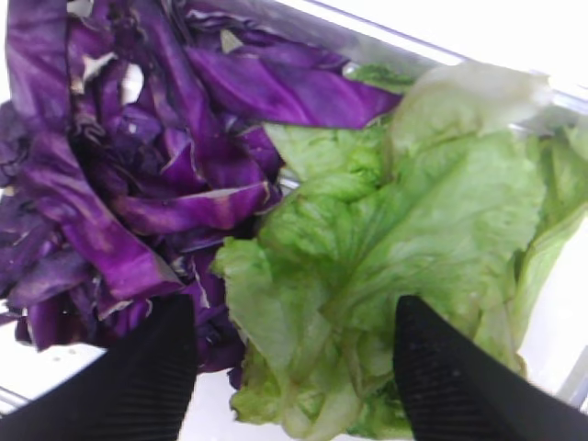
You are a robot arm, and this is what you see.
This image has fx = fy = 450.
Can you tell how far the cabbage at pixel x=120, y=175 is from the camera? About 144 mm.
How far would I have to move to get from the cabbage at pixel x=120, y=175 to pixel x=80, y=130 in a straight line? 18 mm or so.
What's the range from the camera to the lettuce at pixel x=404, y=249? Roughly 112 mm.
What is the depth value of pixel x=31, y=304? Pixel x=31, y=304 sits about 147 mm away.
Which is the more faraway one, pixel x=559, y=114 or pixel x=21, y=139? It would be pixel x=21, y=139.
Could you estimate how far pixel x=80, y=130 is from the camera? Around 138 mm.
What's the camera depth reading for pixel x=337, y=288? It's 127 mm away.
